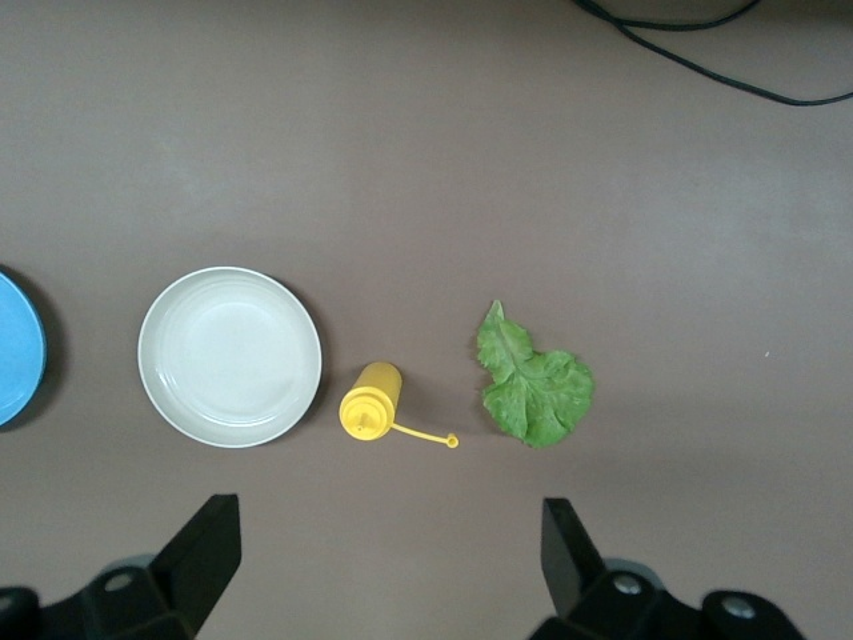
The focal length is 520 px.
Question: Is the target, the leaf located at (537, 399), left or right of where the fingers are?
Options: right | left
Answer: right

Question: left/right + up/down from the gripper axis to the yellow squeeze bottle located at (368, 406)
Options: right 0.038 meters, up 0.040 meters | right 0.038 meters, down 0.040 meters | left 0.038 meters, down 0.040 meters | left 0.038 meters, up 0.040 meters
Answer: left 0.038 meters, down 0.040 meters

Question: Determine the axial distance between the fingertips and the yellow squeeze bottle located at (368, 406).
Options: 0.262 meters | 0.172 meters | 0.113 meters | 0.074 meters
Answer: 0.262 meters

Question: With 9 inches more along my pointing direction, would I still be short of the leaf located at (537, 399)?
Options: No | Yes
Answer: Yes

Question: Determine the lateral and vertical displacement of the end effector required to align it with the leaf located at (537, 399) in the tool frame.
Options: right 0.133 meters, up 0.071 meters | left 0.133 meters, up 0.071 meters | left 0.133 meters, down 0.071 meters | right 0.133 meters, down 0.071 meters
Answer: right 0.133 meters, down 0.071 meters

